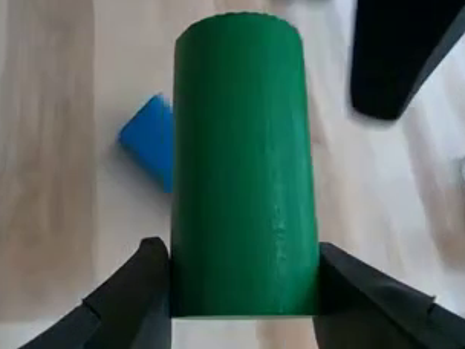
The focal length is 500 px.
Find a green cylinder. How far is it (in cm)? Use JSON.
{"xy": [243, 167], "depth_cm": 9.1}
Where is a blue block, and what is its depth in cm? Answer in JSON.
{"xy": [147, 141], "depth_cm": 24.2}
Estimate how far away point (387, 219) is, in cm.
35.2
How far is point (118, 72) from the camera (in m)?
0.276
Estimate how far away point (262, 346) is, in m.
0.255
